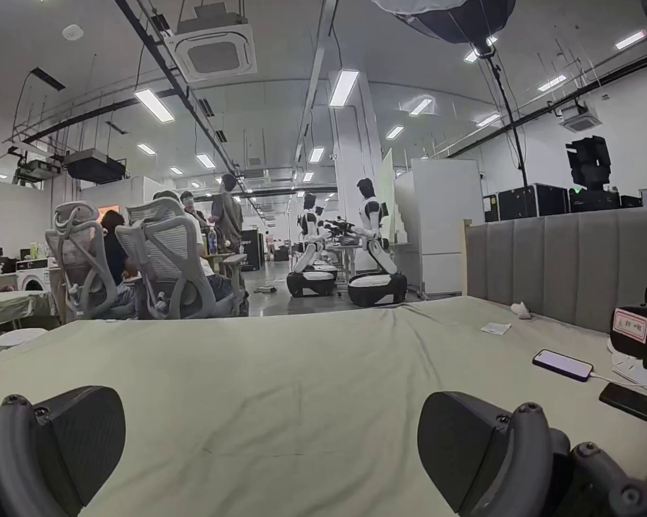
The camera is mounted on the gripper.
Please tell me whether the spot at pixel [159, 324] or the spot at pixel [183, 166] is farther from the camera.
The spot at pixel [183, 166]
What depth does the camera see the spot at pixel [226, 93] at, in feet? Round it.
18 feet
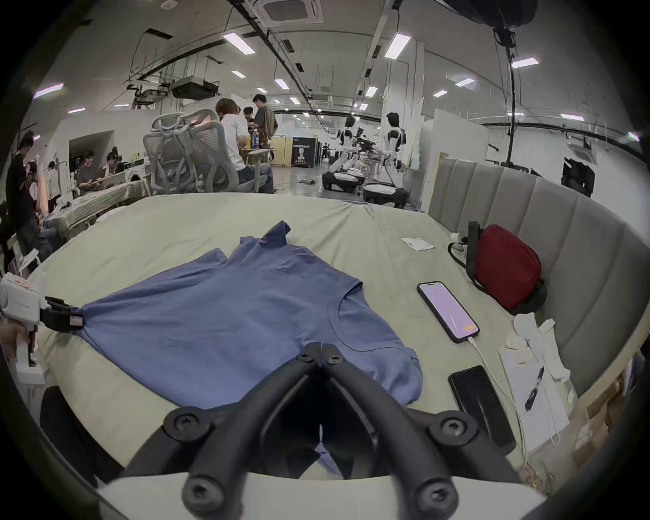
Please tell me whether the spot at pixel [283, 212] or the spot at pixel [329, 317] is farther from the camera.
The spot at pixel [283, 212]
What depth does the camera see the spot at pixel [401, 211] at, in feet? Round it.
3 feet
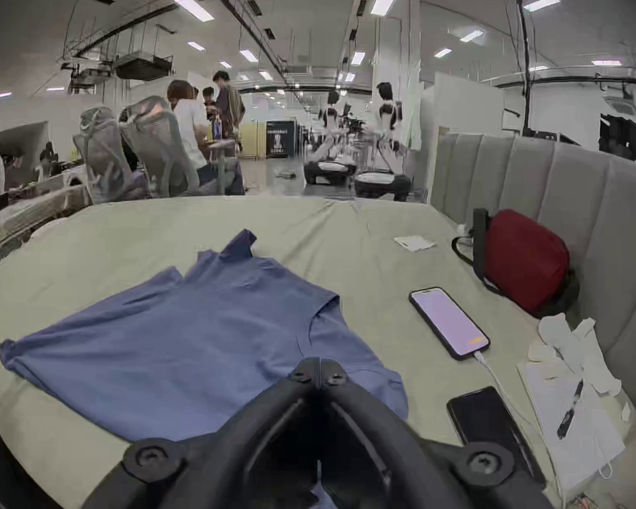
Please tell me whether the spot at pixel [526, 211] or the spot at pixel [419, 418] is farther from the camera.
The spot at pixel [526, 211]
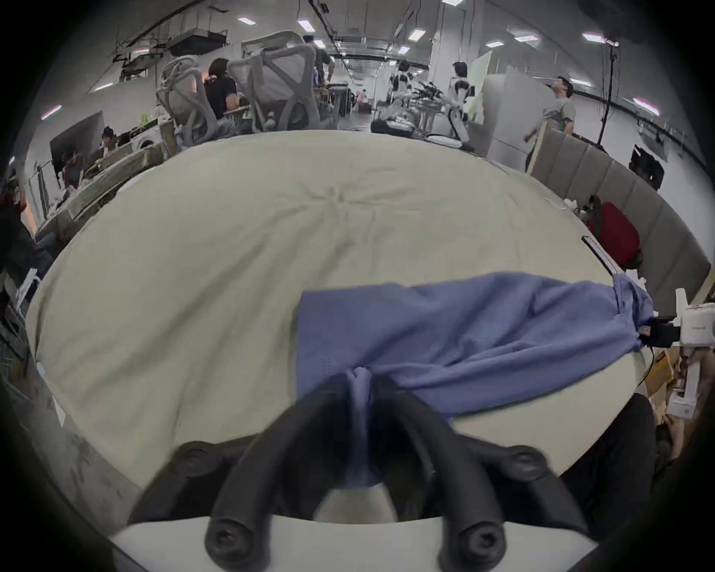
Please tell me whether the spot at pixel [463, 305] or the spot at pixel [226, 186] is farther from the camera.
The spot at pixel [226, 186]
